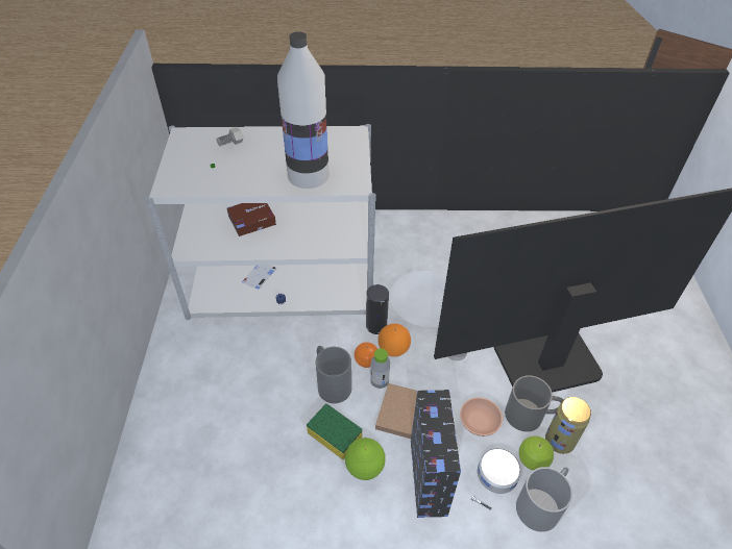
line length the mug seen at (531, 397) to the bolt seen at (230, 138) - 0.89 metres.
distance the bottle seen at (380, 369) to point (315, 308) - 0.28 metres.
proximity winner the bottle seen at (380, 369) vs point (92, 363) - Point (92, 363).
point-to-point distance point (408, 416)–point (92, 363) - 0.65 metres.
